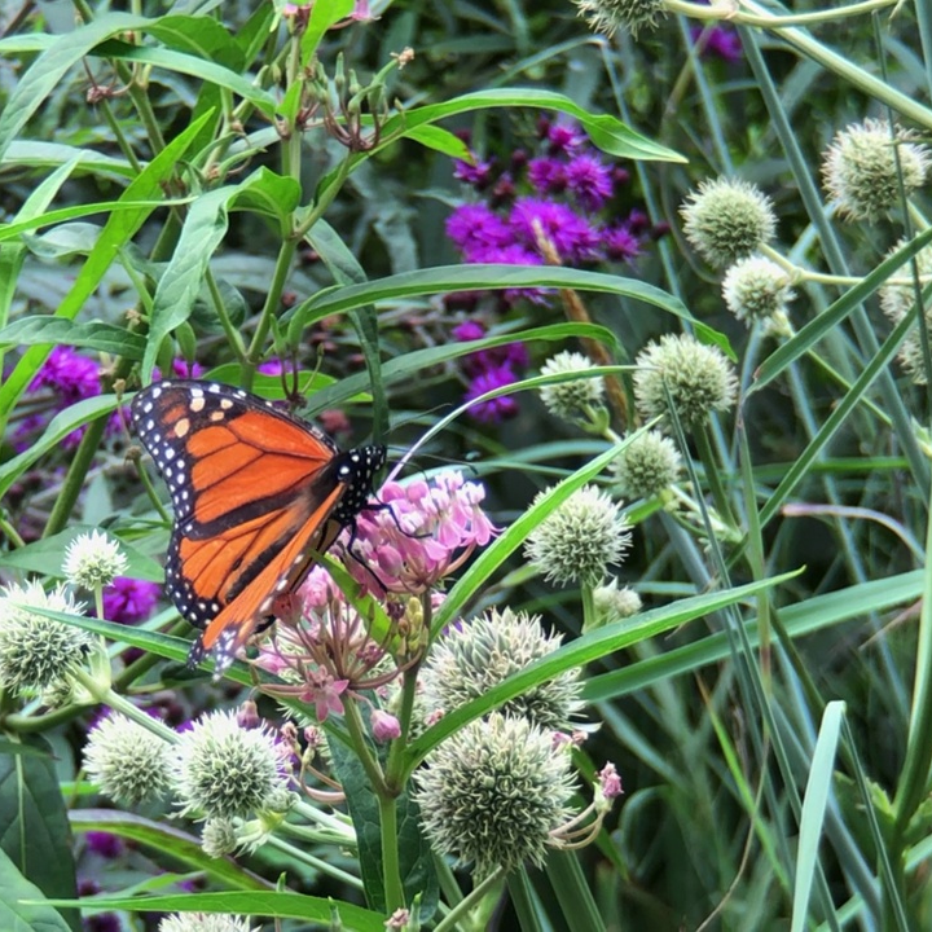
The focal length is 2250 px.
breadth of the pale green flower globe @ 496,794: 2.2 cm.
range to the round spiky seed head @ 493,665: 33.0 cm.
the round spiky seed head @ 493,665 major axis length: 2.3 cm.
